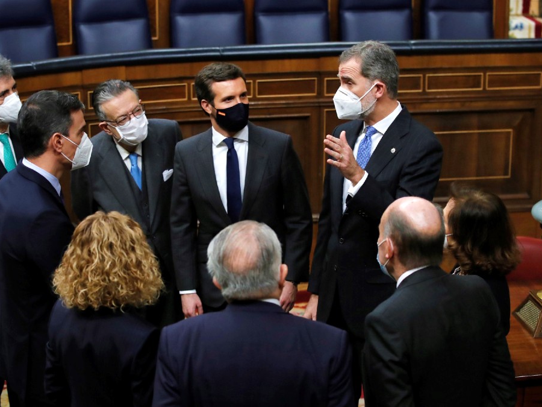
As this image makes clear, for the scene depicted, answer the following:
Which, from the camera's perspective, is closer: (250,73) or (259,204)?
(259,204)

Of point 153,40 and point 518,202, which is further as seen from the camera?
point 153,40

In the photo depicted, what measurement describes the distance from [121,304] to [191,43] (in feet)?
23.8

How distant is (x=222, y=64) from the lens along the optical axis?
6.16m

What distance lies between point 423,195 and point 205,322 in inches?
68.3

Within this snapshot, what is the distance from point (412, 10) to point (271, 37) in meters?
1.10

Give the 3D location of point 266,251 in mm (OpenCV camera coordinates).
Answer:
(-11, 115, 3987)

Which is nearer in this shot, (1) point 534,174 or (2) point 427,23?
(1) point 534,174

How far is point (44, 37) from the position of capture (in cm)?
1105

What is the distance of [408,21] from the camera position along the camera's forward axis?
38.6 feet

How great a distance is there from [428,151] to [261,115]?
4242 mm

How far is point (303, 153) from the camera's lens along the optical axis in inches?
389

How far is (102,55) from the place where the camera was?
959cm

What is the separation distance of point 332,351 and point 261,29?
781 cm

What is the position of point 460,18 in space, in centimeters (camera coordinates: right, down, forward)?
(134, -131, 1183)

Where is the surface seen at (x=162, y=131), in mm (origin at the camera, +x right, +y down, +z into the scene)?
(-429, -283, 6555)

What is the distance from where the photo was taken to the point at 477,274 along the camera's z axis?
5.10 metres

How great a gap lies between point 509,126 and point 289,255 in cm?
417

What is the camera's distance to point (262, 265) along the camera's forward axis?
3969 millimetres

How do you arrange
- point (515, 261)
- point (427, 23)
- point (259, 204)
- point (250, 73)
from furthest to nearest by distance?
point (427, 23) → point (250, 73) → point (259, 204) → point (515, 261)

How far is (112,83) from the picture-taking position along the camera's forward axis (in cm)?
637

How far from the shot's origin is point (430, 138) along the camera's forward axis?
18.6ft

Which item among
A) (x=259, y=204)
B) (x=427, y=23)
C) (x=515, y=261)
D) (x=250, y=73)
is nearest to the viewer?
(x=515, y=261)
